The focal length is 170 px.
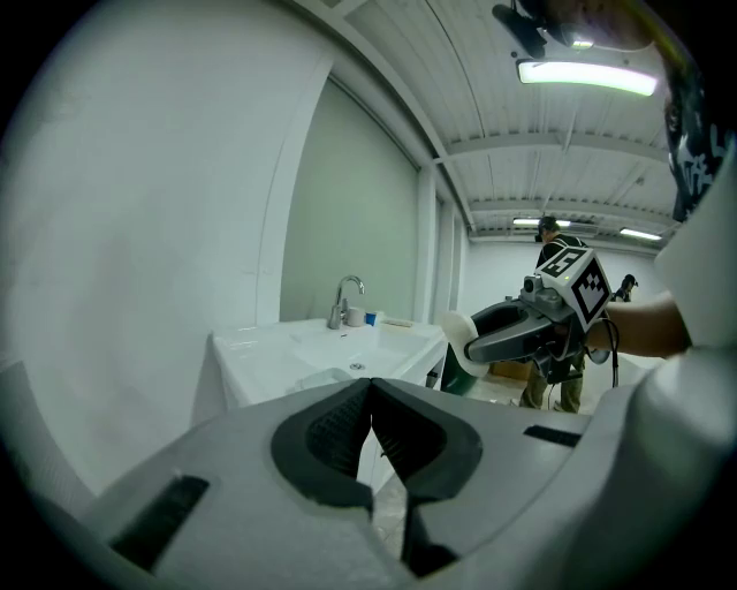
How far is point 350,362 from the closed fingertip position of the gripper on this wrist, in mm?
735

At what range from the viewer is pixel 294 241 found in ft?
2.658

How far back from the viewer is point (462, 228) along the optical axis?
3231 millimetres

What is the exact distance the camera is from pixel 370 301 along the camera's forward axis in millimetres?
1353

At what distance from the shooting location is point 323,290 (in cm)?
98.6

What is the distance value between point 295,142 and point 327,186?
35.5 centimetres

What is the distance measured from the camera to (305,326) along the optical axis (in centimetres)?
72.4

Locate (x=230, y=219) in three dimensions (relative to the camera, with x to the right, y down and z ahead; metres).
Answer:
(-0.460, -0.248, 0.463)

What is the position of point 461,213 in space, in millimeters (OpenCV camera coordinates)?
(1863, -1623, 3097)

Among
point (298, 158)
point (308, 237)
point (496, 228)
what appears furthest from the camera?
point (496, 228)

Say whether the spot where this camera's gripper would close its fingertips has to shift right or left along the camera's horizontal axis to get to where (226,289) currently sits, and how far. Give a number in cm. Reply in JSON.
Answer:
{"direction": "left", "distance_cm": 48.0}

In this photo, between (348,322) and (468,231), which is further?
(468,231)

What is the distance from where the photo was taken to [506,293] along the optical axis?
345.7cm

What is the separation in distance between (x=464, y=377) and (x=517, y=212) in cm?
338.5

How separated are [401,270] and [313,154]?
1238 millimetres

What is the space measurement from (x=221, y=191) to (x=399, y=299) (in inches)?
61.60

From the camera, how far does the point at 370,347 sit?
0.944 m

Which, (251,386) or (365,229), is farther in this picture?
(365,229)

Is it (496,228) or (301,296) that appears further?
(496,228)

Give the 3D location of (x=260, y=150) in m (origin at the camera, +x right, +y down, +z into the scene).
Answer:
(-0.410, -0.545, 0.483)

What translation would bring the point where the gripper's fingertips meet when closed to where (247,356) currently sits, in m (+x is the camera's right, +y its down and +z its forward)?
(-0.334, 0.115, 0.284)

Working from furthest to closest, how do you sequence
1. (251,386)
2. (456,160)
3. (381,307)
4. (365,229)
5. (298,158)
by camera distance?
(456,160), (381,307), (365,229), (298,158), (251,386)

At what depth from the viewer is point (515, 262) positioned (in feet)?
10.971

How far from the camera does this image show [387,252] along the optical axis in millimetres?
1496

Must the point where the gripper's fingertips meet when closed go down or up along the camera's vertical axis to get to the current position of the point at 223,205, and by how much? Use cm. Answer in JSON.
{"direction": "up", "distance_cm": 34.4}

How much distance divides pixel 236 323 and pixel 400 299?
1452 millimetres

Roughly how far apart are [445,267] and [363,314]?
7.310 feet
